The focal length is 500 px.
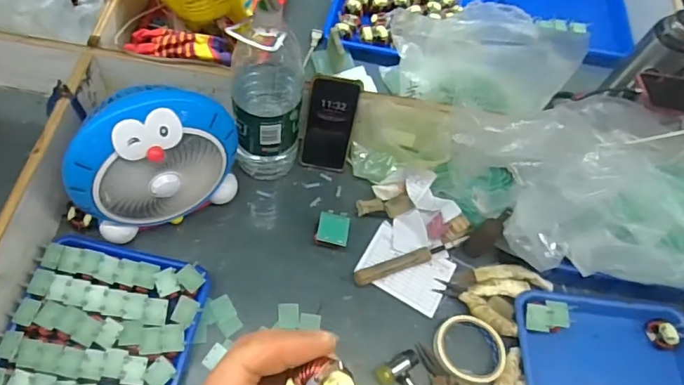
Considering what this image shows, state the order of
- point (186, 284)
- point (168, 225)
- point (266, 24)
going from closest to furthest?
point (266, 24), point (186, 284), point (168, 225)

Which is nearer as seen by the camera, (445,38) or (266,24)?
(266,24)

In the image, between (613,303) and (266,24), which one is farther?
(613,303)

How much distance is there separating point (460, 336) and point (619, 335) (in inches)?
9.20

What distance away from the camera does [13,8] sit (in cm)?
74.2

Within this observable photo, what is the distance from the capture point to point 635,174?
0.74 metres

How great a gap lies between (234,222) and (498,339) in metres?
0.44

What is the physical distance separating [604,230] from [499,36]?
31.6 centimetres

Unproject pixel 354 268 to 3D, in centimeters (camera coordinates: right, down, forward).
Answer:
(1.6, 11.8, 79.2)

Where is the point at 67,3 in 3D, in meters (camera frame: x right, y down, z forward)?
(-0.480, -0.332, 0.823)

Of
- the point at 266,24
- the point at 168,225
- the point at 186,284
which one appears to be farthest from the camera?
the point at 168,225

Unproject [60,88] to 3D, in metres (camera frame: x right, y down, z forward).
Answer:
(-0.415, -0.154, 0.695)

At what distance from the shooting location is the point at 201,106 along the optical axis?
2.136 feet

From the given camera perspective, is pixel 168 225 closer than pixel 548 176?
No

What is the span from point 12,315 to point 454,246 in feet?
2.15

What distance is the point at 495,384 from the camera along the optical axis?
2.394 ft

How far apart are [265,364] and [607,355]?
0.69 meters

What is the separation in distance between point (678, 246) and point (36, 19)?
1.03 metres

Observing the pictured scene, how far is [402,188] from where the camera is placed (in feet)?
2.73

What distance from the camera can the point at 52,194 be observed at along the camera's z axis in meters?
0.72

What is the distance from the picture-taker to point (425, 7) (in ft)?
3.45

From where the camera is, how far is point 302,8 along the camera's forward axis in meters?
1.06

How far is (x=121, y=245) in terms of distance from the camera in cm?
73.5
